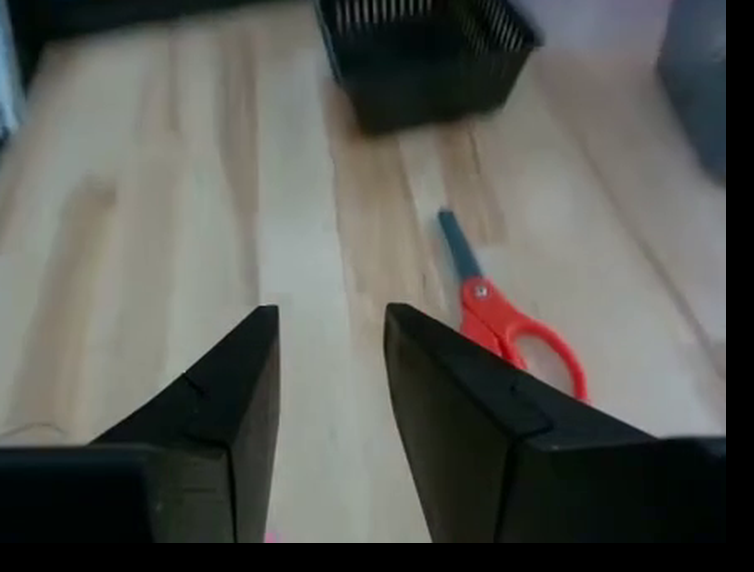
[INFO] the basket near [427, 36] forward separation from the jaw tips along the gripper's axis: 333 mm
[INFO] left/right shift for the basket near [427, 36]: right by 89 mm
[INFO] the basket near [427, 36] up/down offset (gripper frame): up by 59 mm
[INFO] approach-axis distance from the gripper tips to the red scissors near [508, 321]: 120 mm
